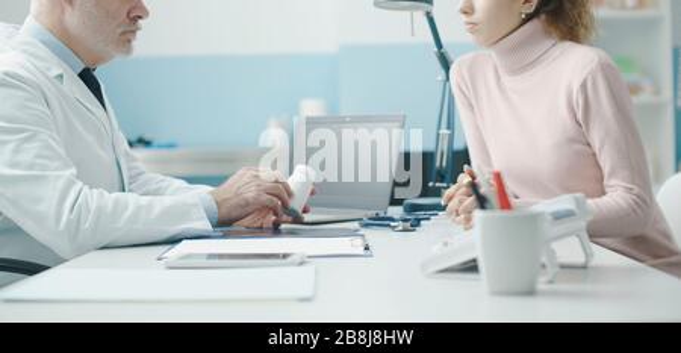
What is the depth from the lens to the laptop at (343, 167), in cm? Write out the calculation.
Edges: (290, 164), (397, 164)
Actual size across the view ≈ 21.2 cm
Apparent size = 397 − 290 = 107 px
Focal length ≈ 1290 px
Depth = focal length × actual size ÷ apparent size = 1290 × 21.2 ÷ 107 = 255.6 cm
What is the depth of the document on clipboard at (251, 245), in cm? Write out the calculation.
Edges: (166, 251), (368, 247)
Actual size across the view ≈ 29.9 cm
Apparent size = √((368 − 166)² + (251 − 247)²) = 202 px
Depth = focal length × actual size ÷ apparent size = 1290 × 29.9 ÷ 202 = 190.9 cm
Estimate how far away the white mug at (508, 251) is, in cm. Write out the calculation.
Edges: (517, 207), (517, 295)
Actual size across the view ≈ 9.8 cm
Apparent size = 295 − 207 = 88 px
Depth = focal length × actual size ÷ apparent size = 1290 × 9.8 ÷ 88 = 143.7 cm
